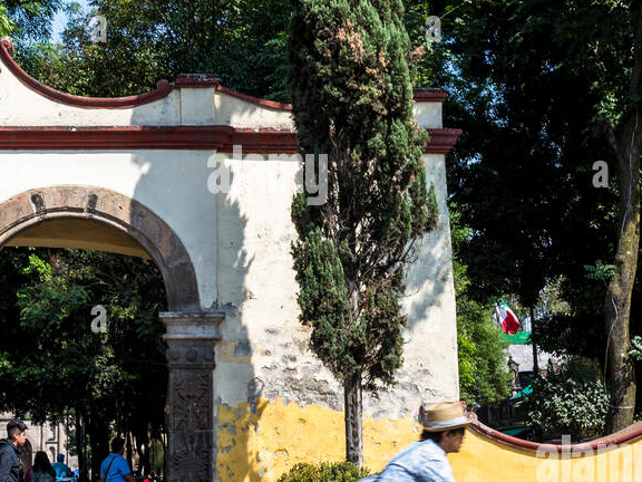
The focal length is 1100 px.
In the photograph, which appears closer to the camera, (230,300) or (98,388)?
(230,300)

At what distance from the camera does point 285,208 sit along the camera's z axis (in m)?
14.8

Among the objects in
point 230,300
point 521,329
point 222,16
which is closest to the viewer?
point 230,300

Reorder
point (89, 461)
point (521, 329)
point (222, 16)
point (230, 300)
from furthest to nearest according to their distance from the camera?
1. point (89, 461)
2. point (521, 329)
3. point (222, 16)
4. point (230, 300)

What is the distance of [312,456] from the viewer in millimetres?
14165

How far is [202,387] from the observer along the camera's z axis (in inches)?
558

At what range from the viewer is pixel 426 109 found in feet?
49.9

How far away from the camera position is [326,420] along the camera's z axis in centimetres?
1436

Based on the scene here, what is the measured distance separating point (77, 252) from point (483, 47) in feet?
37.9

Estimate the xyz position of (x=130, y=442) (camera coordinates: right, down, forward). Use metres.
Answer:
(-7.76, 8.21, 44.78)

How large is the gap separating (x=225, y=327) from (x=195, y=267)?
899 mm

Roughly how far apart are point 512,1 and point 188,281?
7.62 metres

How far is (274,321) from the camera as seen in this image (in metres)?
14.5

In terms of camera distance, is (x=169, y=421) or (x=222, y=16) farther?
(x=222, y=16)

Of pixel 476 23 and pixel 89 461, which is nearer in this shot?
pixel 476 23

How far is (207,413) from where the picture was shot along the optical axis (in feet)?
46.5

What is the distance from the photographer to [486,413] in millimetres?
39506

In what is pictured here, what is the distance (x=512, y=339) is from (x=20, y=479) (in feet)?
119

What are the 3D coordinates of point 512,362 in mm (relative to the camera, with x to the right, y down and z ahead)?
(8499, 5393, 49797)

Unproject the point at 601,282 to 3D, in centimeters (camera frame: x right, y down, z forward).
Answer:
(476, 71, 1906)

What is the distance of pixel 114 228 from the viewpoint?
1477 cm

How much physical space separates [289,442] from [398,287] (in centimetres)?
261

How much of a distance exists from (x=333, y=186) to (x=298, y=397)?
2.95 metres
